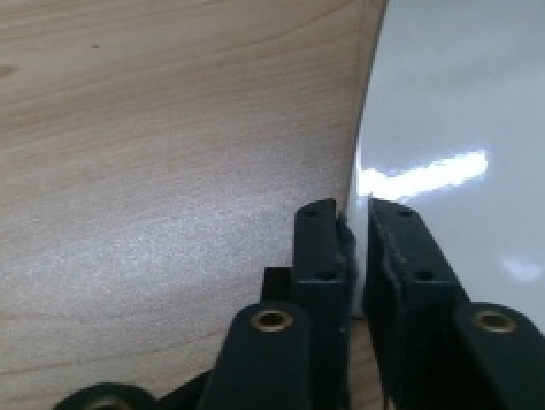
Prompt: Farther one, the spot at pixel (x=410, y=360) or the spot at pixel (x=247, y=49)? Return JSON.
Response: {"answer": "spot at pixel (x=247, y=49)"}

Prompt: distance from camera to the spot at pixel (x=258, y=102)? Give it in cm. Round it. Return JSON.
Response: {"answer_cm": 13}

Prompt: How much more distant from the viewpoint is the spot at pixel (x=77, y=28) than the spot at pixel (x=408, y=219)? Give it in cm. Round it. Return JSON.
Response: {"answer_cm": 5}

Prompt: How far into the scene is the spot at pixel (x=318, y=148), counting from the camera? Give it in cm. Round it. Return JSON.
Response: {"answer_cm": 12}

Prompt: The spot at pixel (x=410, y=360) to the spot at pixel (x=258, y=102), how far? Give it in cm. Round it. Return JSON.
Response: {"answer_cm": 8}

Prompt: I need to know if the spot at pixel (x=208, y=127) is closer than 5.4 cm to the camera. Return JSON.
Response: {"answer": false}

Prompt: Give an estimate of the distance between the spot at pixel (x=208, y=127) and the spot at pixel (x=77, y=28). Give it in cm. Round it. Return JSON.
Response: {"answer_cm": 5}

